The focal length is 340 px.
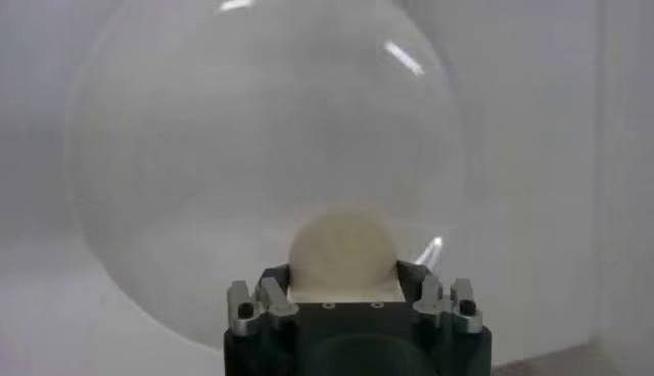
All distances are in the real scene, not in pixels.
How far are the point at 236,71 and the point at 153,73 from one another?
0.198 feet

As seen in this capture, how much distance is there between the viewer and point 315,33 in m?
0.277

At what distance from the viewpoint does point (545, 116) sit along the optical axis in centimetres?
36.1

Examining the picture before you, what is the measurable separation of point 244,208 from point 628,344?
44.8 centimetres

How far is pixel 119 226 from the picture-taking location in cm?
24.8

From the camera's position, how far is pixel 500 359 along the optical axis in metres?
0.373

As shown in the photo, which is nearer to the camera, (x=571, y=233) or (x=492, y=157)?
(x=492, y=157)

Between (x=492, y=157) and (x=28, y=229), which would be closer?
(x=28, y=229)

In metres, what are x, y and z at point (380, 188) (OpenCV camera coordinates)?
(0.046, -0.005, 0.307)

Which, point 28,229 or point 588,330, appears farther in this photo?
point 588,330

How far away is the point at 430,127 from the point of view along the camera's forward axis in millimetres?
304

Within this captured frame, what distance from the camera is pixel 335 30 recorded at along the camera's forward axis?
0.280m

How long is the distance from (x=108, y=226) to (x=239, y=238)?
0.311ft

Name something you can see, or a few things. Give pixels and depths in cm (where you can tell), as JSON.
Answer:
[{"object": "baozi", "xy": [340, 250]}, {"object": "plate", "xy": [205, 153], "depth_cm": 26.7}]

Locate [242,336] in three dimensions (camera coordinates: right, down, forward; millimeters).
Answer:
(-38, 61, 145)

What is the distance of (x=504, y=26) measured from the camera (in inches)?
13.30

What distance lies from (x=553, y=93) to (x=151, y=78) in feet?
1.285

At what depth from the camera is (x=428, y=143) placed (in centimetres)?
30.8
